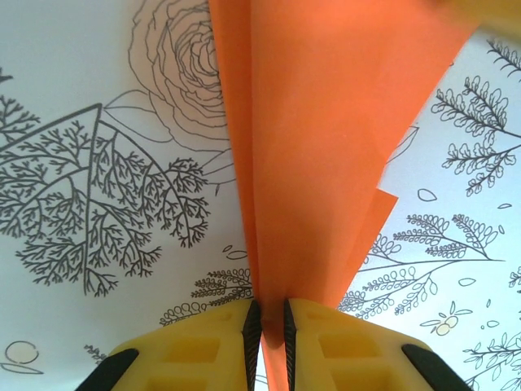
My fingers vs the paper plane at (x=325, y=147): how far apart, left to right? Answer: 14 mm to the right.
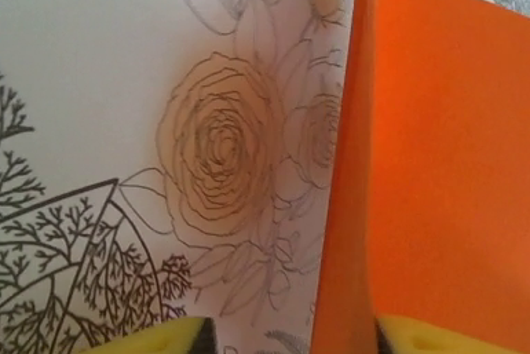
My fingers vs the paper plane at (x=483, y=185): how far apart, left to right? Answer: 39 mm to the right.
